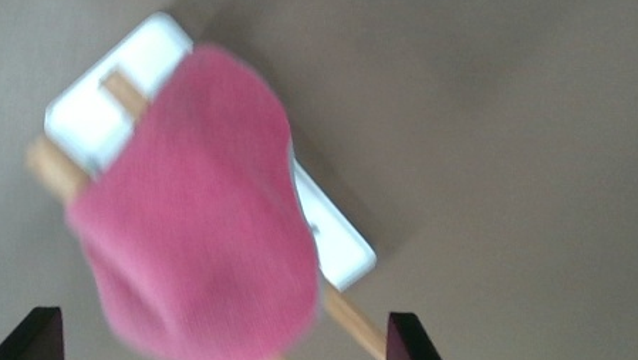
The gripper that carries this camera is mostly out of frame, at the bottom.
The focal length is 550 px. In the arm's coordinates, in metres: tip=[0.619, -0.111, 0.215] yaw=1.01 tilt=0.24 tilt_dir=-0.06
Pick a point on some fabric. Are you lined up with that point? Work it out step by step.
Fabric: at (193, 232)
Spot straight below the gripper: (213, 217)
Error right in the picture ≈ -0.009 m
Error up in the picture ≈ -0.004 m
Picture right, in the arm's axes = (cos(yaw), sin(yaw)) = (cos(1.01), sin(1.01)) = (0.532, 0.847)
Picture up, in the arm's axes = (-sin(yaw), cos(yaw)) = (-0.847, 0.532)
Move = error right × picture right + error up × picture up = -0.009 × (0.532, 0.847) + (-0.004) × (-0.847, 0.532) = (-0.001, -0.010) m
Target = tip + move = (0.619, -0.111) + (-0.001, -0.010) = (0.618, -0.121) m
Length of the move = √((-0.001)² + (-0.010)²) = 0.010 m
Lined up (within 0.02 m)? 0.010 < 0.02, so yes
